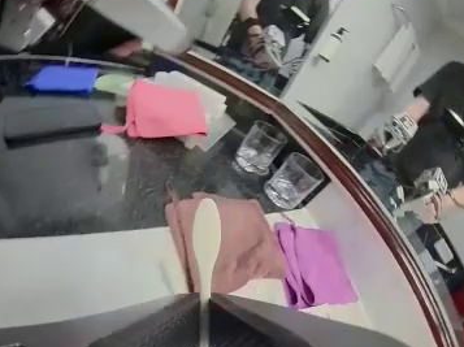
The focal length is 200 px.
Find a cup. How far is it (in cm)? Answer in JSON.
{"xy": [299, 176], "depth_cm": 33.9}
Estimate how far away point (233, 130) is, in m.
0.531
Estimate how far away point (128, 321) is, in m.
0.068
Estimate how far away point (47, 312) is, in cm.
13.3
